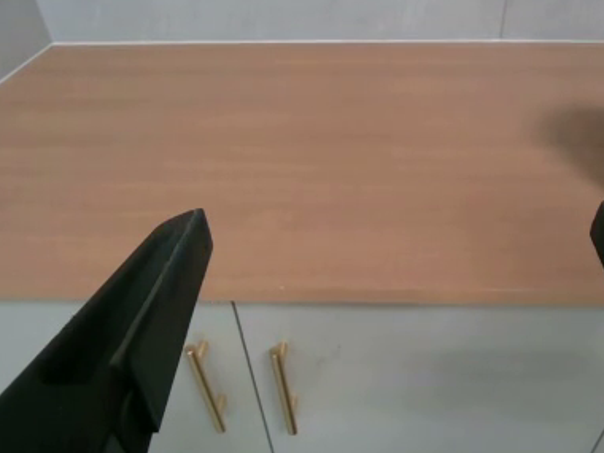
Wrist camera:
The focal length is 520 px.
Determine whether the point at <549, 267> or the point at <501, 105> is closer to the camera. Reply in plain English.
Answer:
The point at <549, 267> is the nearer one.
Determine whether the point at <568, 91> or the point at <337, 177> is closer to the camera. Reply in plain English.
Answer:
The point at <337, 177> is the nearer one.
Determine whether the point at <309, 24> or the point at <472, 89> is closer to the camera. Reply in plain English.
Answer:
The point at <472, 89> is the nearer one.
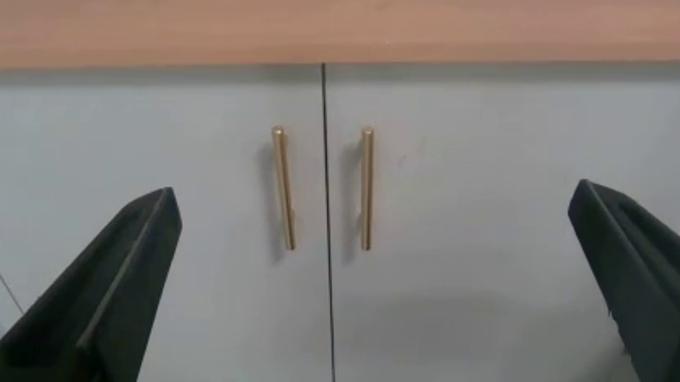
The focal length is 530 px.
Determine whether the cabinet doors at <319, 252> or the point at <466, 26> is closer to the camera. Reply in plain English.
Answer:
The point at <466, 26> is the nearer one.
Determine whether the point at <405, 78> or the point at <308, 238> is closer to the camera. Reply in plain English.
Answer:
The point at <405, 78> is the nearer one.
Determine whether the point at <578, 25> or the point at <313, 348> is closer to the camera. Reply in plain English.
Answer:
The point at <578, 25> is the nearer one.
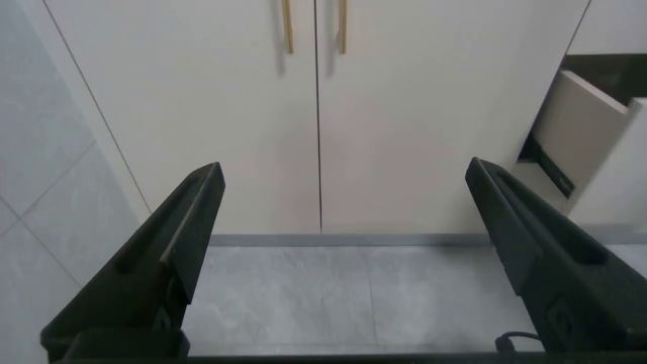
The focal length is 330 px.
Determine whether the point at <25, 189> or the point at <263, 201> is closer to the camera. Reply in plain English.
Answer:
The point at <25, 189> is the nearer one.
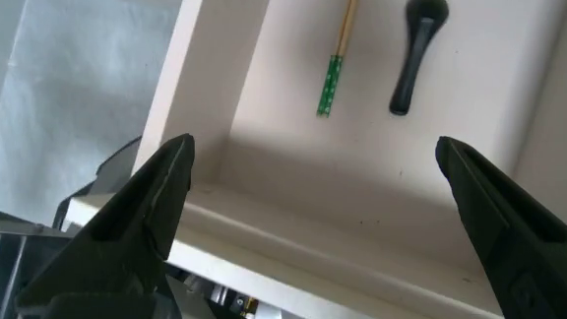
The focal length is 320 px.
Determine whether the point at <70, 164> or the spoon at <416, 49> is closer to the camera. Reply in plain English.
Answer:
The spoon at <416, 49> is the nearer one.
